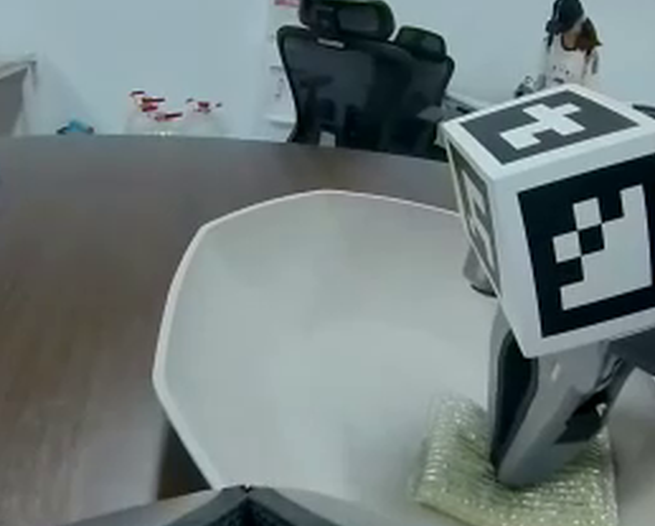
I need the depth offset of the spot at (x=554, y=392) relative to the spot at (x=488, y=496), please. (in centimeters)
Around -3.8 centimeters.
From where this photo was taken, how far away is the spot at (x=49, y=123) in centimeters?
Around 205.0 centimeters.
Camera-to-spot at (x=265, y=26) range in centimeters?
Around 218.9 centimeters.
